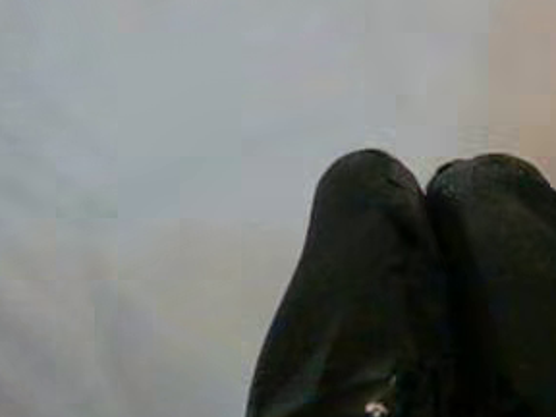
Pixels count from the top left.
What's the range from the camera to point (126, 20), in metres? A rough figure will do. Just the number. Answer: 0.23
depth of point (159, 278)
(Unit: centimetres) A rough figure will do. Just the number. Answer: 20
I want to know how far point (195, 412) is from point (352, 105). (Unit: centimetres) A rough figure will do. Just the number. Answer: 8
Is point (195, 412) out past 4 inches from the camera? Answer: Yes.
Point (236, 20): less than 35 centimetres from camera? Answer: Yes.
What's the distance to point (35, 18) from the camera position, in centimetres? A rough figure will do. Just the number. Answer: 24
